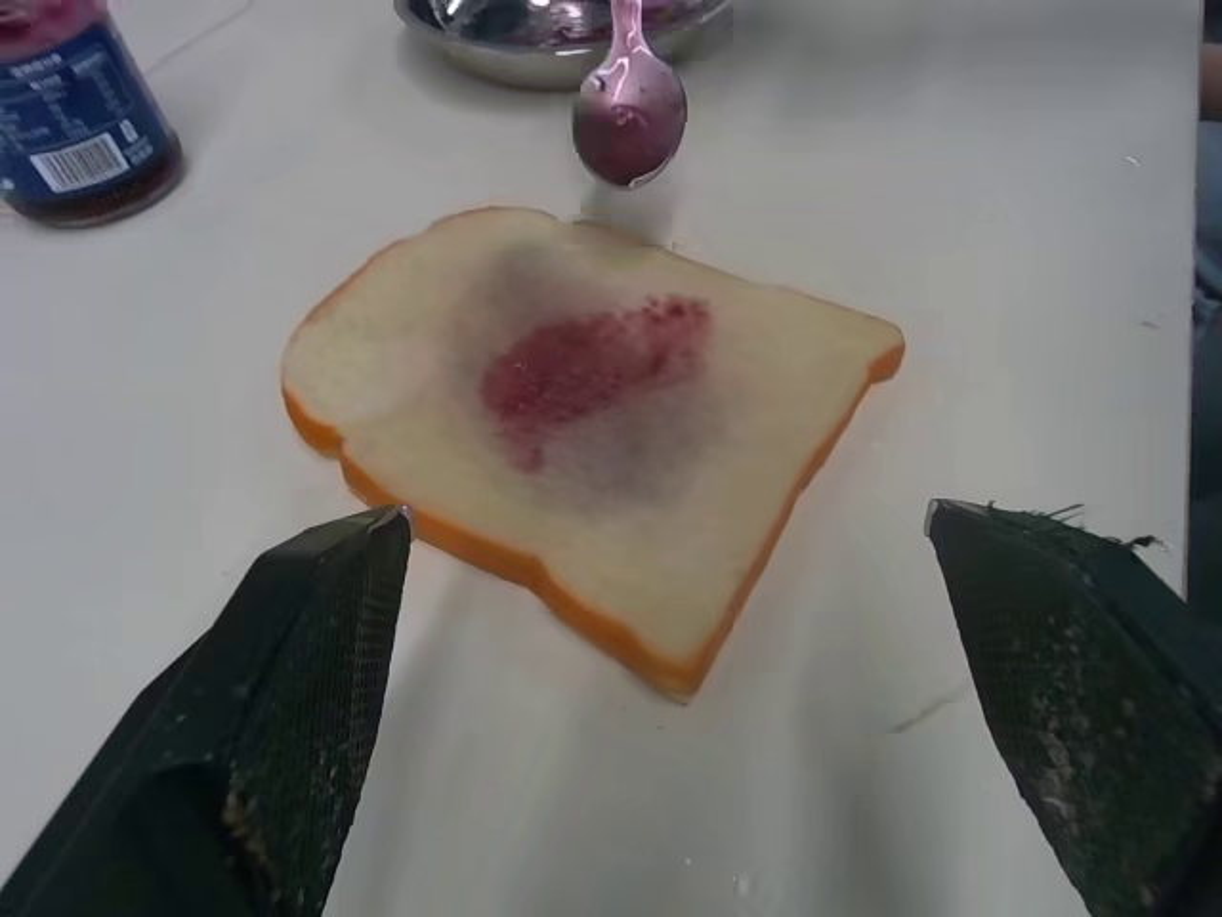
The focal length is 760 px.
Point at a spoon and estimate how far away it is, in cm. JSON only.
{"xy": [631, 113], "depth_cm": 19.3}
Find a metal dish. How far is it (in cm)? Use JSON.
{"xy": [499, 56], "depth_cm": 27.0}
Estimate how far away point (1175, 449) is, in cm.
17.2
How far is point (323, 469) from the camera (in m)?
0.18
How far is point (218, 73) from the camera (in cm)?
31.2
